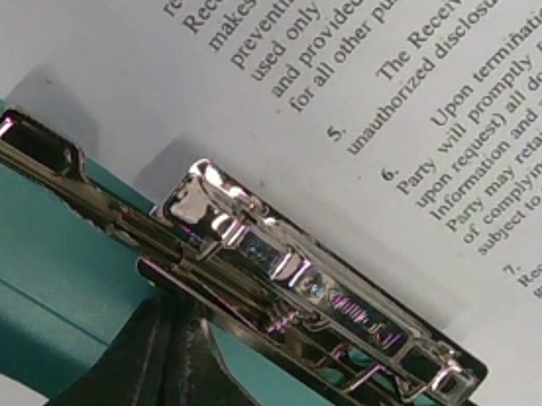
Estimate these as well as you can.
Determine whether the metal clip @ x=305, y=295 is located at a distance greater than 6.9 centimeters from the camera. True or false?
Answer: True.
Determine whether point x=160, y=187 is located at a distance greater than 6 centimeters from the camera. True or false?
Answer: True.
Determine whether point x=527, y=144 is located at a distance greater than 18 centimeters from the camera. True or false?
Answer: False.
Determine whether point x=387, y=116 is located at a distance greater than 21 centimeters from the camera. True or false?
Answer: False.
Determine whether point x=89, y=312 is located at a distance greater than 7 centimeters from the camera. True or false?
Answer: True.
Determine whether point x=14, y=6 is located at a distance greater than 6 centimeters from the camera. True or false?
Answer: True.
